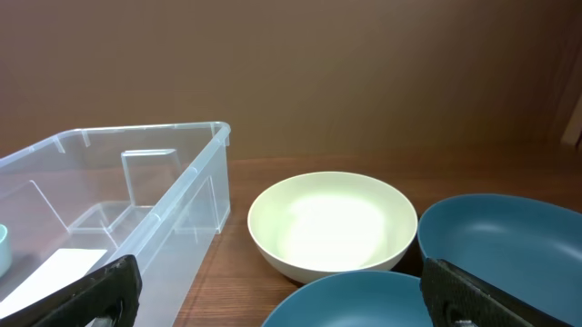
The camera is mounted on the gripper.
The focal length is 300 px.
Was the camera aimed too far right to have the blue bowl near (507,236) centred?
[1] no
[2] yes
=> [1]
In a right-to-left scan of the image, is the blue bowl near (507,236) met after or before the midpoint?
[1] after
[2] before
=> [2]
